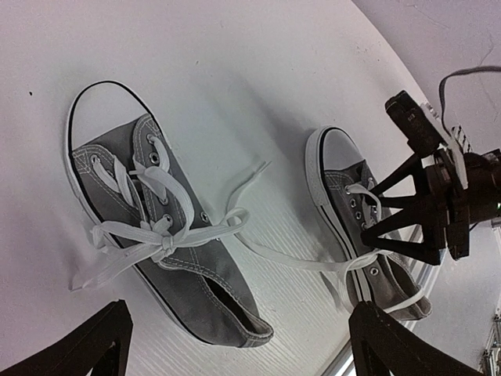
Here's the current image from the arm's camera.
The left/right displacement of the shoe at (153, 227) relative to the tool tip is 60mm to the left.
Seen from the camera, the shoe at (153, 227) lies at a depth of 168mm.
